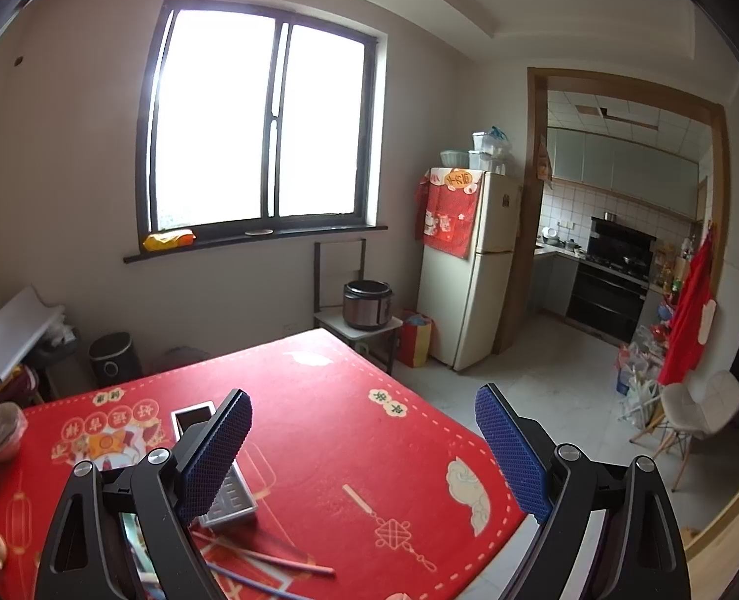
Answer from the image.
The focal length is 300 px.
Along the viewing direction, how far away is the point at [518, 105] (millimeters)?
About 1695 millimeters.
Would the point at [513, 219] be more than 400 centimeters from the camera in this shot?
No.
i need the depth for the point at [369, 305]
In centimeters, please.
About 157.0 centimeters.
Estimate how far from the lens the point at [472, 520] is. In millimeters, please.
About 382 millimeters.
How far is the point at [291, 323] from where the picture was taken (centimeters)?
About 174.2 centimeters.
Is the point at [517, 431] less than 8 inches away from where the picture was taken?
Yes.
